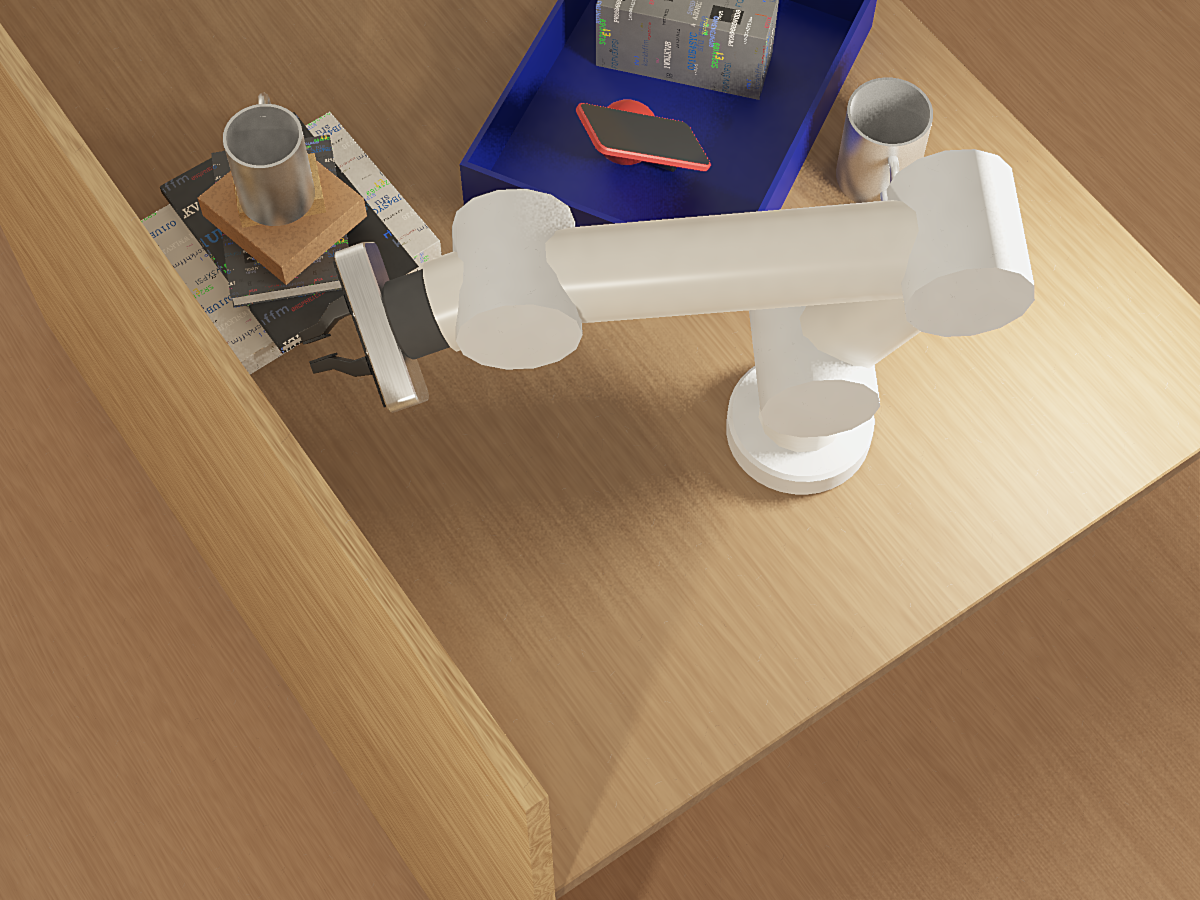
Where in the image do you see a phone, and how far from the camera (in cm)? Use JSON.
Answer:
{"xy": [642, 137], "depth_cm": 197.6}

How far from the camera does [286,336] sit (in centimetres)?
193.1

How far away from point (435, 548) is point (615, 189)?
0.445m

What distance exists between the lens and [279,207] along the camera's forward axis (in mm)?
1874

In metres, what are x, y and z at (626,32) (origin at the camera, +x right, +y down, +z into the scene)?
(0.028, -0.438, 2.074)

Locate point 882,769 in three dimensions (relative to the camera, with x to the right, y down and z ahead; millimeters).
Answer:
(373, 422, 2616)

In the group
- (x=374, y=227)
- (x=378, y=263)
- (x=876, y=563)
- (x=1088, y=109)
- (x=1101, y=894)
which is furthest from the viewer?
(x=1088, y=109)

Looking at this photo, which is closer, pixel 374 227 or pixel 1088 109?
pixel 374 227

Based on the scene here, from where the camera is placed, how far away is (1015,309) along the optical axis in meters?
1.639

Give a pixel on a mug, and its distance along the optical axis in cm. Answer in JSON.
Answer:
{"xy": [882, 122], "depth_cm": 206.0}

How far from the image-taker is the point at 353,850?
2.564 meters

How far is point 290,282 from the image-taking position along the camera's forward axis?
6.360 feet

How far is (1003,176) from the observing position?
5.371 ft

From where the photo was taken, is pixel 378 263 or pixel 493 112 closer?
pixel 378 263

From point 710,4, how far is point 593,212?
270 millimetres

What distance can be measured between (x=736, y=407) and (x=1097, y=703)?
1.003m

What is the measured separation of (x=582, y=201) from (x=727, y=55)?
0.216 metres

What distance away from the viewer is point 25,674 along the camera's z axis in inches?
105.36

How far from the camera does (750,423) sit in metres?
1.896
